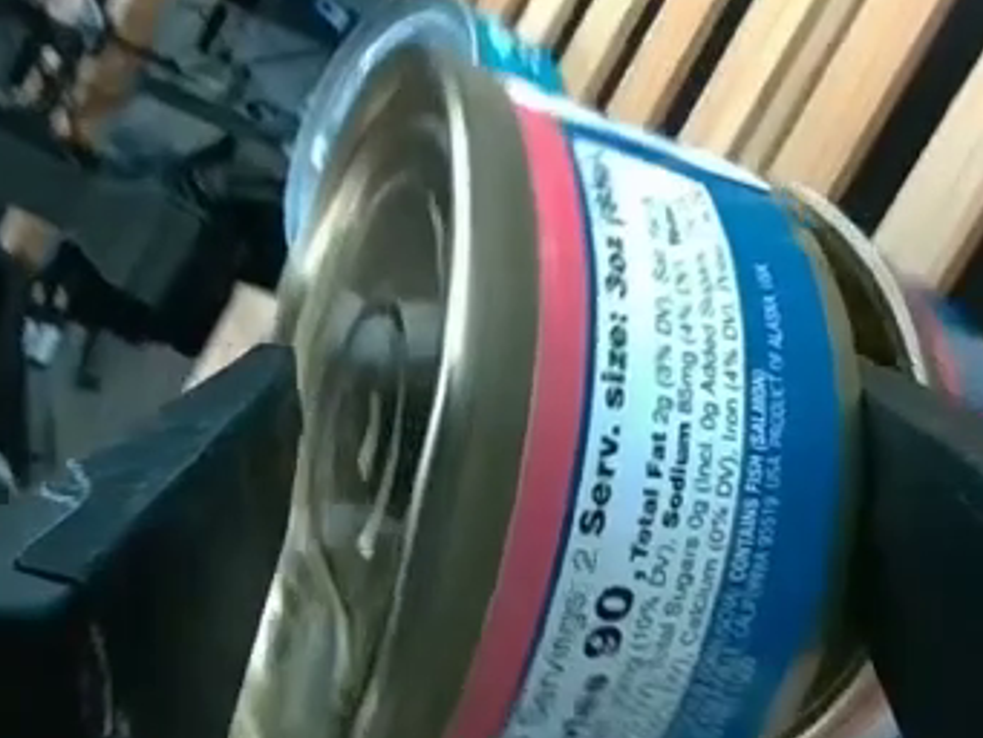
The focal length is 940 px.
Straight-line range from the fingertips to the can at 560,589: 31 mm.
